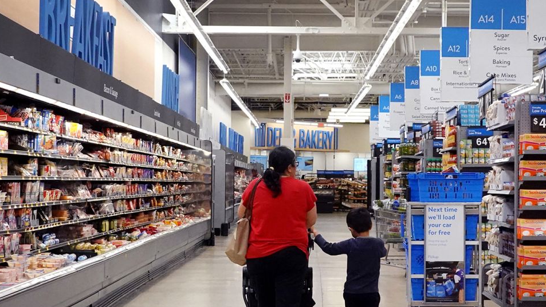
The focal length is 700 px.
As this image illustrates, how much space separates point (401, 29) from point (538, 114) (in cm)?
757

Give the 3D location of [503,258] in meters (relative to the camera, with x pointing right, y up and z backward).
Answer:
(2.38, -1.09, -7.19)

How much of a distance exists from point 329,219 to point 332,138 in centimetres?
1130

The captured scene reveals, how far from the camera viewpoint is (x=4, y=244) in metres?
5.67

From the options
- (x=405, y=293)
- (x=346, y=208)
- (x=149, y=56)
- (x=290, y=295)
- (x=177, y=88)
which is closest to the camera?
(x=290, y=295)

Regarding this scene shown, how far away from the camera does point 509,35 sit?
9.81 meters

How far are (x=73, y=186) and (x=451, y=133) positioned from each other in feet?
17.3

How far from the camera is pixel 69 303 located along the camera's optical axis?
6139 millimetres

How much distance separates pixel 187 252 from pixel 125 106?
15.3 feet

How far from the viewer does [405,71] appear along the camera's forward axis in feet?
55.3

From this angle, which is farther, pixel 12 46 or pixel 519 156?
pixel 519 156

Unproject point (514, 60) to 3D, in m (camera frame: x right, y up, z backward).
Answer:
(3.41, 1.31, -9.84)

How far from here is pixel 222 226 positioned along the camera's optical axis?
710 inches

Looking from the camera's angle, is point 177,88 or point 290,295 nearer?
point 290,295

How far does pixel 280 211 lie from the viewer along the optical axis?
4.81m

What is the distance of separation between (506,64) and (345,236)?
898 cm

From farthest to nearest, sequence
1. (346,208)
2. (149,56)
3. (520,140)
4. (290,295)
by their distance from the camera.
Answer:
1. (346,208)
2. (149,56)
3. (520,140)
4. (290,295)

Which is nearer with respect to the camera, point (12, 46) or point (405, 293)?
point (12, 46)

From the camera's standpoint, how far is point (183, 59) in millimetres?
18623

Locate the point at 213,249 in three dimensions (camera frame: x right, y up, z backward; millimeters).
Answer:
(-1268, -2044, -14875)

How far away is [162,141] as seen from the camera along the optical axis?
1287 cm

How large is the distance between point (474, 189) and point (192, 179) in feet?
30.8

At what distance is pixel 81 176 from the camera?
308 inches
